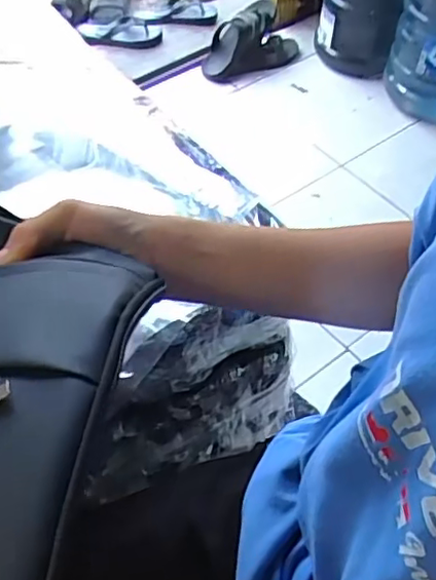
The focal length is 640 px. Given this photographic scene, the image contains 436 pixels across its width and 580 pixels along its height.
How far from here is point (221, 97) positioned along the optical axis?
5.915 feet

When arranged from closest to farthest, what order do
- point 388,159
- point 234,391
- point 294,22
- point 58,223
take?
point 58,223
point 234,391
point 388,159
point 294,22

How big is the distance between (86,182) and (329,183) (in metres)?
1.03

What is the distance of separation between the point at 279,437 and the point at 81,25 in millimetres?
1766

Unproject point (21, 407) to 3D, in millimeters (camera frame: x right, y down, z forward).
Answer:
(-87, 53, 284)

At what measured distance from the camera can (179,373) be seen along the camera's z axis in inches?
24.41

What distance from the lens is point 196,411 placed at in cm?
67.4

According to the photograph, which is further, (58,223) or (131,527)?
(131,527)

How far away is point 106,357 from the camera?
0.30 meters

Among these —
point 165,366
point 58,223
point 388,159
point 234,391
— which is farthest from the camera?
point 388,159

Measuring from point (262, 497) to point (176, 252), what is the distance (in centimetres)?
19.1

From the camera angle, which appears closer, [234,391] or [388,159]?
[234,391]

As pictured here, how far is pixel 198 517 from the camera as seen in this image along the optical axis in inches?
19.90

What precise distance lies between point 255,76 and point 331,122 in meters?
0.28

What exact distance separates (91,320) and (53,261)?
0.07m

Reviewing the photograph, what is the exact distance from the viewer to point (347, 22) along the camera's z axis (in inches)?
71.54

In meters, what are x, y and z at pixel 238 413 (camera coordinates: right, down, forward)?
(0.023, 0.142, 0.717)

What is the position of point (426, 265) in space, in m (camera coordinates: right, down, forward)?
(0.085, -0.010, 0.258)

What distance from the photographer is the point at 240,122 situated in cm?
172.8

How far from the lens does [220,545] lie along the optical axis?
1.587 feet

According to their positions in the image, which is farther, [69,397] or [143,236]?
[143,236]

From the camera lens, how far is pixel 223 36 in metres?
1.91

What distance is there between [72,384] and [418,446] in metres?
0.15
